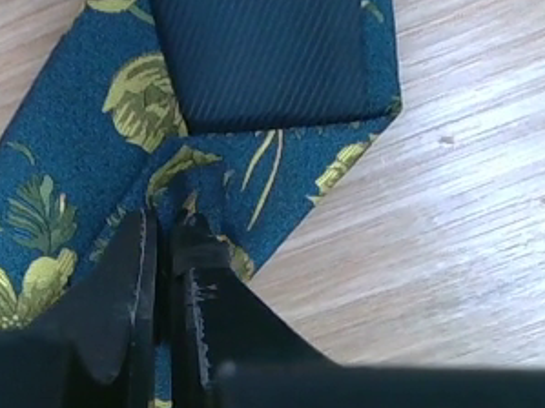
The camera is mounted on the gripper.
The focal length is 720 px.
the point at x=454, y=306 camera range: 17.6 cm
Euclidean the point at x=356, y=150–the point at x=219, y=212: 3.2 cm
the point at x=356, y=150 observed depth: 15.6 cm
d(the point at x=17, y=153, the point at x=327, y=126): 6.9 cm
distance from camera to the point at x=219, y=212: 15.5 cm
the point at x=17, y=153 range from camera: 15.5 cm
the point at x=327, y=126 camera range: 15.3 cm
